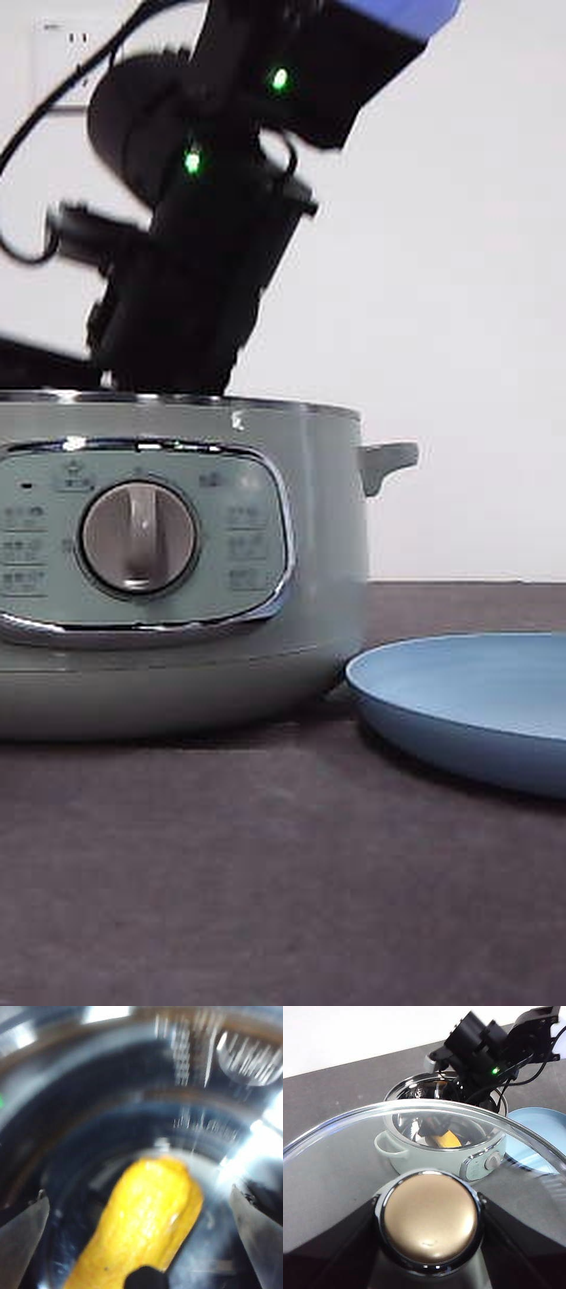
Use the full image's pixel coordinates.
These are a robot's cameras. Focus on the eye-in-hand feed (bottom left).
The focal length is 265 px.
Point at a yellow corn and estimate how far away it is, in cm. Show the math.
Pixel: (148, 1217)
Opposite edges: (101, 1214), (176, 1253)
Size in the image = √((176 − 101)² + (1253 − 1214)²) = 85 px
True size ≈ 3.9 cm
Depth = focal length × true size / size in the image = 265 × 3.9 / 85 = 12.2 cm
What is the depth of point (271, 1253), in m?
0.101
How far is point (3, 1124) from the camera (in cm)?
13.1
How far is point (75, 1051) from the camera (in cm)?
12.6
